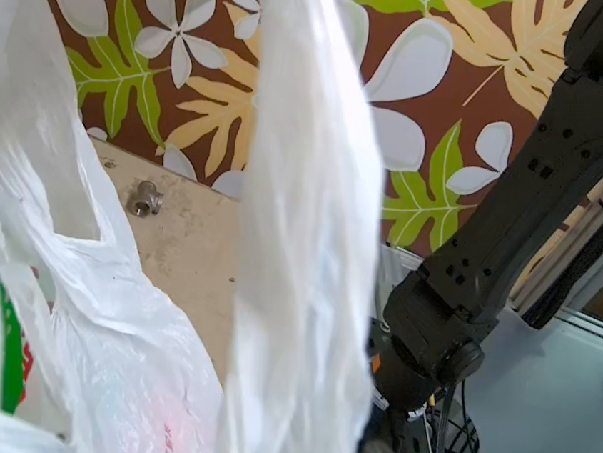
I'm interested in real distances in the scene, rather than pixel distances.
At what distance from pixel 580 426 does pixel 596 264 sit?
23.1 centimetres

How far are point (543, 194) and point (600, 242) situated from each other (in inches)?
15.79

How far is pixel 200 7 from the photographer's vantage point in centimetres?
65.3

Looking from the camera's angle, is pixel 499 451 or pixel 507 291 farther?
pixel 499 451

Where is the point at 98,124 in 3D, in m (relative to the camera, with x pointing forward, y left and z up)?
(0.760, 0.346, 0.162)

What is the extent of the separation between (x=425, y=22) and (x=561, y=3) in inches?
6.02

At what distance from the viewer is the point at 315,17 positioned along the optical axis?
6.1cm

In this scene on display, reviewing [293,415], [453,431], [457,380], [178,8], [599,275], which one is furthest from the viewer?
[599,275]

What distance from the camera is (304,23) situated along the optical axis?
0.062 metres

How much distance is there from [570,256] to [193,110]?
586 millimetres

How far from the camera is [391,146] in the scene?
73.7cm

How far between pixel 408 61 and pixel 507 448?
1.473ft

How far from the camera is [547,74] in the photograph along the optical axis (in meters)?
0.670

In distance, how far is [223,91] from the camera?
2.336ft

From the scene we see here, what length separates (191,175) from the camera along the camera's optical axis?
2.590 feet

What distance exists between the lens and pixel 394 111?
2.324 feet

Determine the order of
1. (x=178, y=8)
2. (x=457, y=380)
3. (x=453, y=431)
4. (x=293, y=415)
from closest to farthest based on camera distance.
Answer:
(x=293, y=415), (x=457, y=380), (x=453, y=431), (x=178, y=8)

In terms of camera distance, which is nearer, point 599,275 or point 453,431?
point 453,431

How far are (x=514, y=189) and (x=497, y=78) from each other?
0.313 m

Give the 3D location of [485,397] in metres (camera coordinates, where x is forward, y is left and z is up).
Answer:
(0.628, -0.210, -0.188)

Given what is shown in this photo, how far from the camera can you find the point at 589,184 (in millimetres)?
400

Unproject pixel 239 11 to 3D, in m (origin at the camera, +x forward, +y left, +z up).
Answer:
(0.653, 0.090, 0.282)

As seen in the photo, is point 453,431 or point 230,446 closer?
point 230,446
